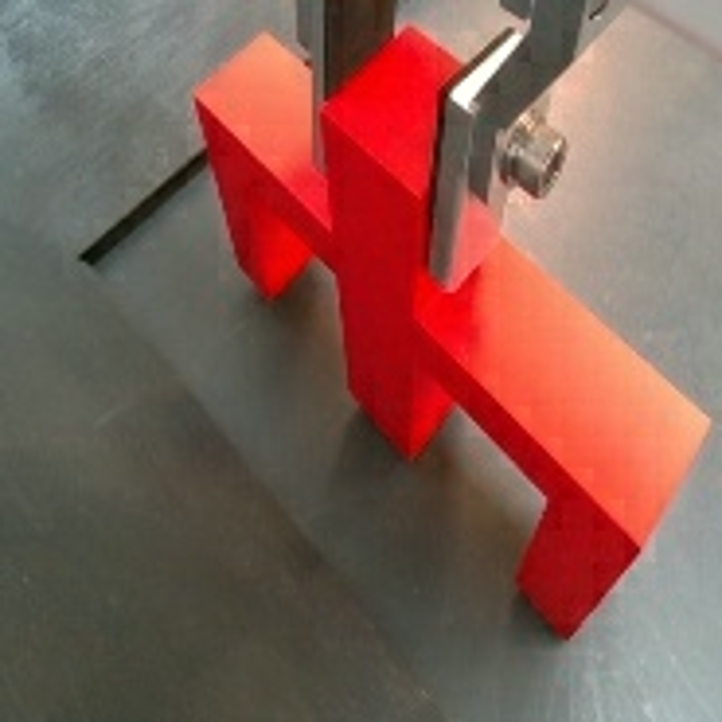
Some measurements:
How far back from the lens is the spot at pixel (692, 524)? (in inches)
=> 8 in.
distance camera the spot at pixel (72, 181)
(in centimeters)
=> 25 cm.
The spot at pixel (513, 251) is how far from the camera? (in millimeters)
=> 169 mm.
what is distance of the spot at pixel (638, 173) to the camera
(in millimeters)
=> 263 mm.
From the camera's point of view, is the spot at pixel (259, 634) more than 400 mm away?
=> No.
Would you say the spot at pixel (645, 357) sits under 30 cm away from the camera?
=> Yes.
